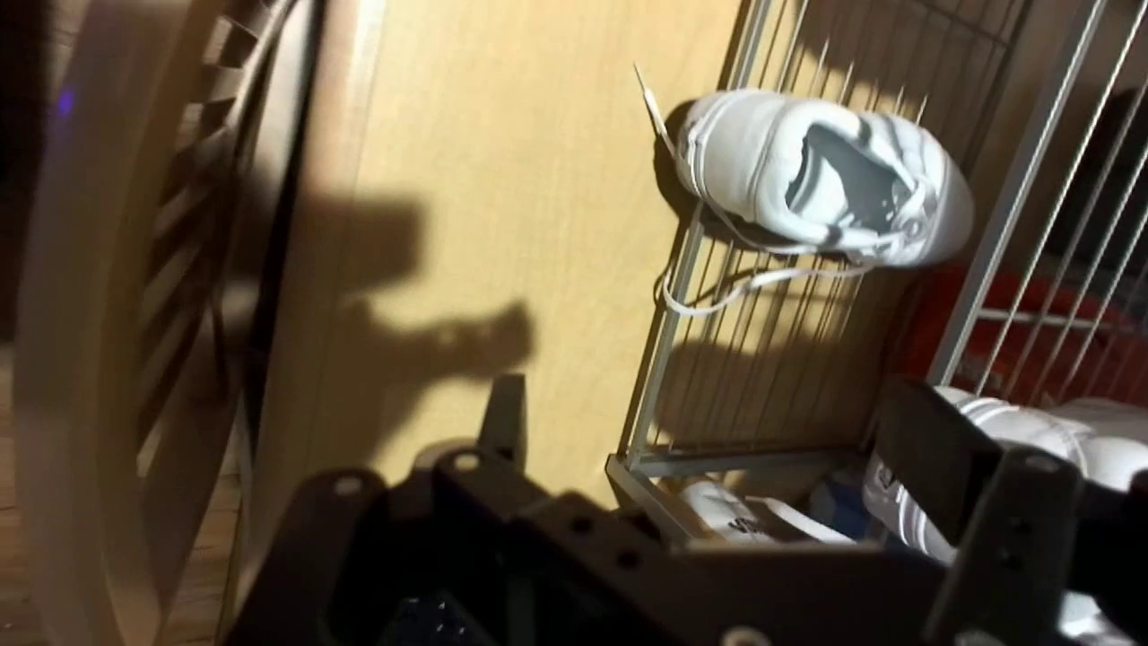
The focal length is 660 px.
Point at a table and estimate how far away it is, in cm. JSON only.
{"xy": [529, 180], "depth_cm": 41.8}
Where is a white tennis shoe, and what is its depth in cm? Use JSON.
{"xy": [825, 180], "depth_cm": 41.7}
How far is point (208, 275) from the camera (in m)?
0.541
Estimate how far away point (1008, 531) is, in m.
0.090
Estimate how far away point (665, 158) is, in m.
0.463
